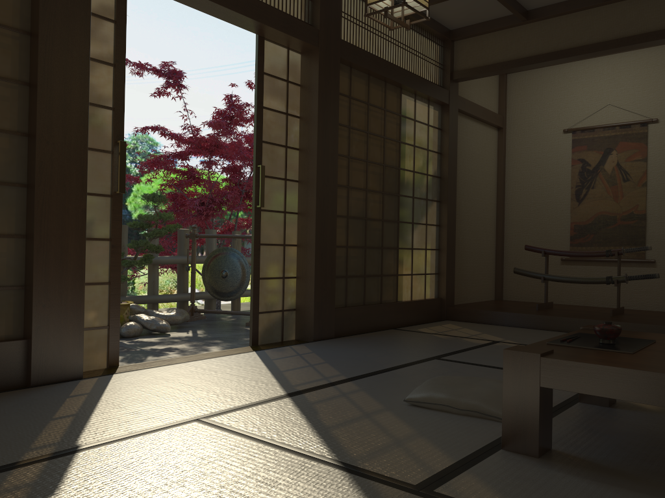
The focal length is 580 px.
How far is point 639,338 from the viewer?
2.35 m

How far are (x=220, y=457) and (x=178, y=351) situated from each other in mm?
2676

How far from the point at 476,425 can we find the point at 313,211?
2420mm

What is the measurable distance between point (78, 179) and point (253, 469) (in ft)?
6.16

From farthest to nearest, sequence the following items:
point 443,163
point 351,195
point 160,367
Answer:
1. point 443,163
2. point 351,195
3. point 160,367

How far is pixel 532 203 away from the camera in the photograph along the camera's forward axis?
681 cm

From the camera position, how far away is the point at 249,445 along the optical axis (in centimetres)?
199

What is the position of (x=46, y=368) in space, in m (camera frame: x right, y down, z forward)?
(-1.41, 0.59, 2.83)

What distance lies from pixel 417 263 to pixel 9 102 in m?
3.84

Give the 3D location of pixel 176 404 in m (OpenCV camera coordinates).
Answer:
(-0.67, 0.68, 2.49)

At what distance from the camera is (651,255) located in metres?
6.00

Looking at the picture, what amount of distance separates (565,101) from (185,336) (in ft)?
16.1

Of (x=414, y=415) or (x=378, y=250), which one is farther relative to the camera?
(x=378, y=250)

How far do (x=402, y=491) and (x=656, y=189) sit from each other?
554 centimetres

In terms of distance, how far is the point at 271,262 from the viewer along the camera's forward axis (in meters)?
4.28

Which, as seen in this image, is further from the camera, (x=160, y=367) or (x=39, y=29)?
(x=160, y=367)

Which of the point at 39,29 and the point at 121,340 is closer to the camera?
the point at 39,29

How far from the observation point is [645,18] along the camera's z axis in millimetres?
4845

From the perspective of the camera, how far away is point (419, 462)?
1870 mm

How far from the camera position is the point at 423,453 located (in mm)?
1948

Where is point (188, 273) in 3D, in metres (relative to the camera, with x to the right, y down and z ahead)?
(-1.71, 0.30, 6.81)

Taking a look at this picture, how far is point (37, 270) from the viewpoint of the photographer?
279 centimetres

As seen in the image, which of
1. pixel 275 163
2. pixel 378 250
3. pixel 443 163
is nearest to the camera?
pixel 275 163
